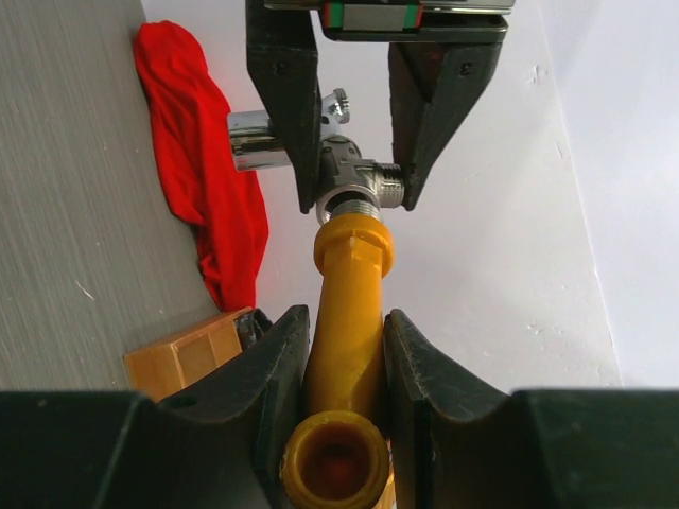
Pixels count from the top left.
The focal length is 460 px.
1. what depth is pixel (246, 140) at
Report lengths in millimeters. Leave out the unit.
224
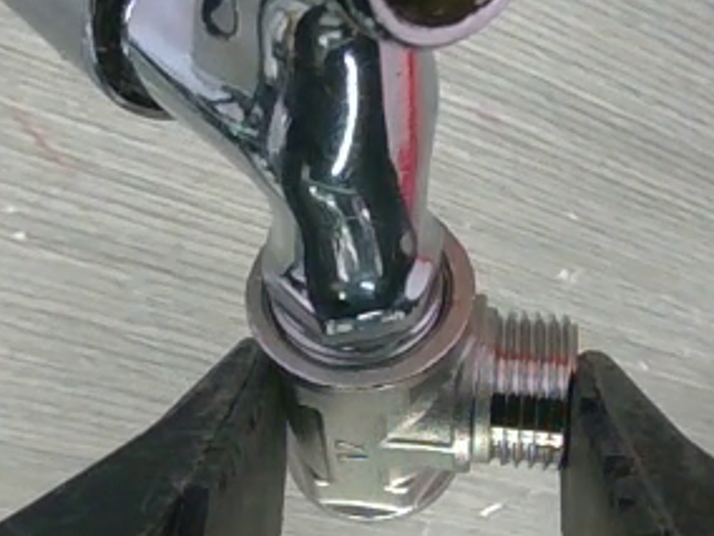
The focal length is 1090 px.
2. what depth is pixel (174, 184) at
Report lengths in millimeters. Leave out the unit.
216
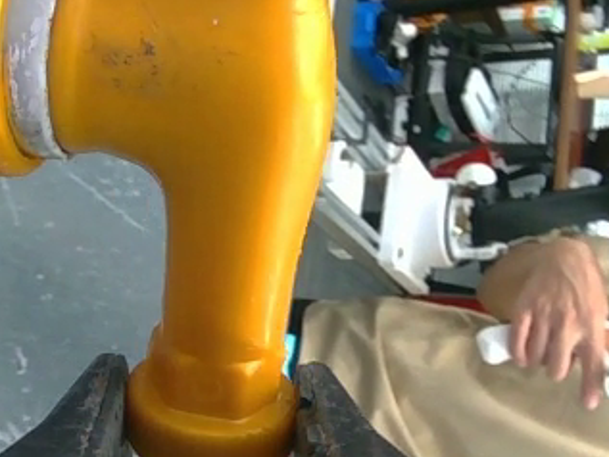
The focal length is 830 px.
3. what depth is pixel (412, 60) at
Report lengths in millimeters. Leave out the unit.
3694
